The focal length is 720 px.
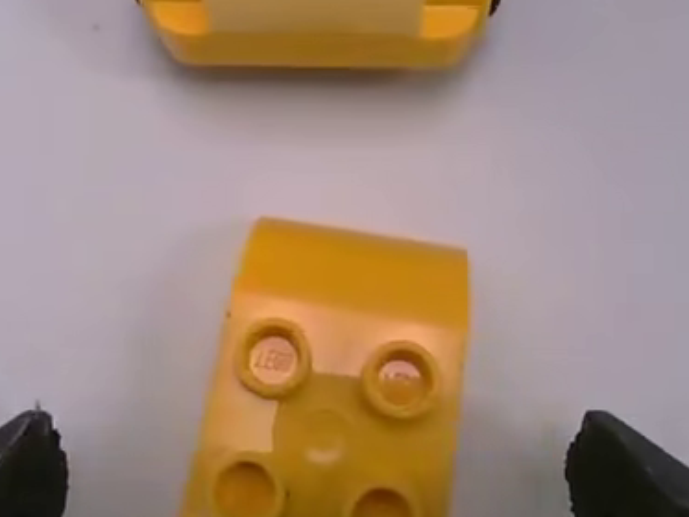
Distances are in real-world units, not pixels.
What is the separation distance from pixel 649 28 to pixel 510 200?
44 millimetres

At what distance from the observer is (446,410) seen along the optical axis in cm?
8.9

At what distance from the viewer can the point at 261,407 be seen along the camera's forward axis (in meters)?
0.09

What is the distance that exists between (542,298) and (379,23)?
0.05 metres

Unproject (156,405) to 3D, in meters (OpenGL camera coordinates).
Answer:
(-0.029, -0.022, -0.112)

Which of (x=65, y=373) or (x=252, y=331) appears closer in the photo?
(x=252, y=331)

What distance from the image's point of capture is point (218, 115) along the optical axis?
125mm

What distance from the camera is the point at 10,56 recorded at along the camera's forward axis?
12.7 cm

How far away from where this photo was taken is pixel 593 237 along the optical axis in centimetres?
12.0

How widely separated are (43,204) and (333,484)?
7.0 cm

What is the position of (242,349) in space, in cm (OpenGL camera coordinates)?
(-1.2, -1.1, -8.9)

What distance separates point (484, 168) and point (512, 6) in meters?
0.03

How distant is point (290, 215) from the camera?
12.0 cm

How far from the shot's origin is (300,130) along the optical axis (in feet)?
0.41

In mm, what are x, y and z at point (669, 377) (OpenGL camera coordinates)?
(49, -18, -114)

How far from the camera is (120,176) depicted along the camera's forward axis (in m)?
0.12

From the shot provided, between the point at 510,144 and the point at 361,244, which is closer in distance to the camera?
the point at 361,244

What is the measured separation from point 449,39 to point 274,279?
0.04 meters

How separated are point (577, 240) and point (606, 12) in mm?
45

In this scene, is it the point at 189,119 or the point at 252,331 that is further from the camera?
the point at 189,119

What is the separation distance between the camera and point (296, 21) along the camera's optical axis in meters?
0.10
